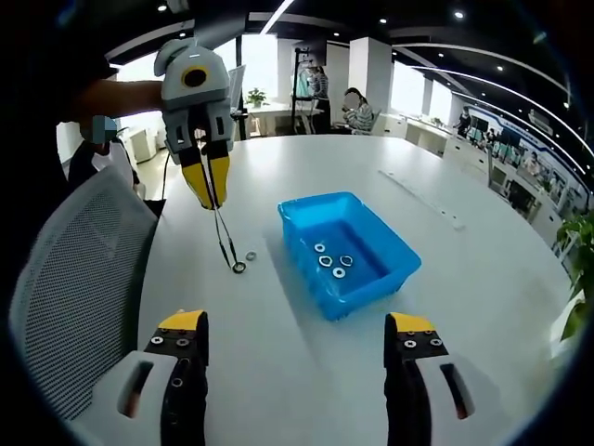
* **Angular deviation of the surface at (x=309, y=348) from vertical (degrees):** 90
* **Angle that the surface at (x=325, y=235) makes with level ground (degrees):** 1
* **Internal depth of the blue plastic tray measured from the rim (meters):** 0.050
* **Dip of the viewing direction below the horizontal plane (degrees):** 38
